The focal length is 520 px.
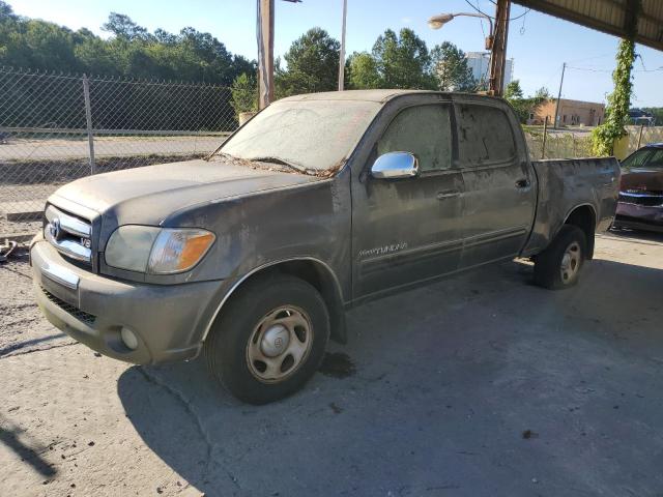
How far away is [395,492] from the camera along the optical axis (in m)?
2.56

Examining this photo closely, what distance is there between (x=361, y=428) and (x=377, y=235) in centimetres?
129

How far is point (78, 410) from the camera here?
3.19 m

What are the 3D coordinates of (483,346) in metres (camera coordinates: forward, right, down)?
(4.29, 1.25, 0.81)

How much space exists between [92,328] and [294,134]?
79.5 inches

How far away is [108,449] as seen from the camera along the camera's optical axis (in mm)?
2836

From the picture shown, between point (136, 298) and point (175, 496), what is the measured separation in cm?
99

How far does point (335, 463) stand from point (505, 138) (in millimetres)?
3354

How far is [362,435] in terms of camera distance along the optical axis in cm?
303

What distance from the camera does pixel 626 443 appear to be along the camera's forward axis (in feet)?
9.87

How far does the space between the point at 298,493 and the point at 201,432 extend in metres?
0.76

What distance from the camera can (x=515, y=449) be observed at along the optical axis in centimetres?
292

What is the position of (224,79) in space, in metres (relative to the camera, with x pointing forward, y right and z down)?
(60.28, -12.46, -19.68)

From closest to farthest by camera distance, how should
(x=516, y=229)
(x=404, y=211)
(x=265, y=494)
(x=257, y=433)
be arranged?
(x=265, y=494) < (x=257, y=433) < (x=404, y=211) < (x=516, y=229)

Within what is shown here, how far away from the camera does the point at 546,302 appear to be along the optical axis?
5.41 meters

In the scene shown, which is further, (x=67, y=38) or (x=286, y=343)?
(x=67, y=38)

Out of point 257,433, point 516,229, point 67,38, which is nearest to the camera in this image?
point 257,433

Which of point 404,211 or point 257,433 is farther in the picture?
point 404,211

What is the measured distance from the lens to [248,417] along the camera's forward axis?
10.3 ft

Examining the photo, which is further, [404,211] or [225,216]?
[404,211]

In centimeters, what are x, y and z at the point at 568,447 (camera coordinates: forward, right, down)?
(295, 135, 113)

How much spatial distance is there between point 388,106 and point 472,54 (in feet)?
98.2

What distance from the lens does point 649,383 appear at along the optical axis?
3.74 meters
